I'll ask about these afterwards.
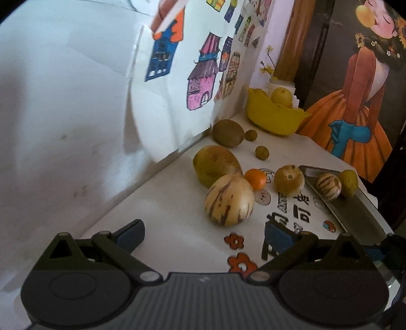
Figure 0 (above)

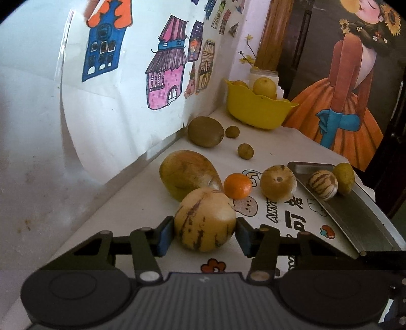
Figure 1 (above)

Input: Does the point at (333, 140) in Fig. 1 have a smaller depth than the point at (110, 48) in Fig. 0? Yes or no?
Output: No
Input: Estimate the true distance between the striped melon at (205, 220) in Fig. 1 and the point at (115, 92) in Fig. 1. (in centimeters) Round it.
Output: Around 12 centimetres
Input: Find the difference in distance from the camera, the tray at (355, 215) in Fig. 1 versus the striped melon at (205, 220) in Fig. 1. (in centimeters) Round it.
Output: Around 12 centimetres
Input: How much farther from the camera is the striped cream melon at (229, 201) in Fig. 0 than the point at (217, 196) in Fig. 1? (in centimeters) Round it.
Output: 3 centimetres
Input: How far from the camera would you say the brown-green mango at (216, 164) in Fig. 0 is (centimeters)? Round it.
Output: Around 21 centimetres
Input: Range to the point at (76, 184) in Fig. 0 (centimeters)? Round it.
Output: Around 12 centimetres
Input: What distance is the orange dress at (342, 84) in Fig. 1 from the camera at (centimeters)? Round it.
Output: Around 61 centimetres
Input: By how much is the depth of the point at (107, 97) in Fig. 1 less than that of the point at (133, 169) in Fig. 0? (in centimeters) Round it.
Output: 7 centimetres
